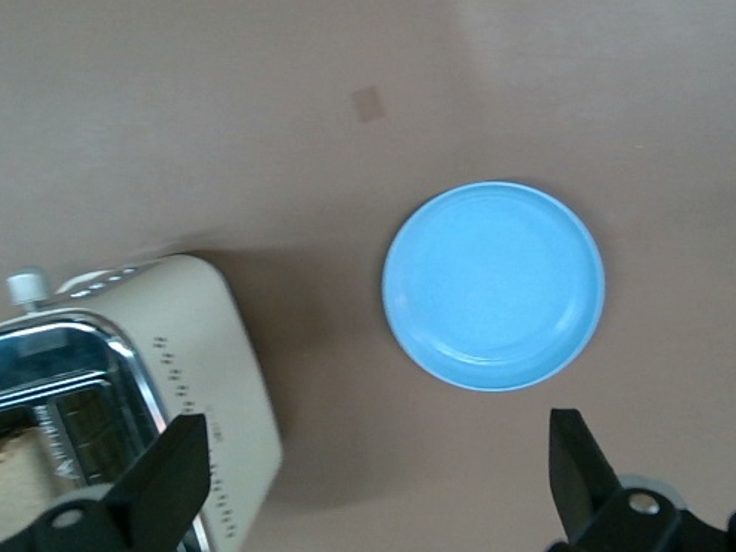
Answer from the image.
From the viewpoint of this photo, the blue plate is 0.54 m away.
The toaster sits 0.39 m from the camera.
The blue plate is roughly 0.20 m across.
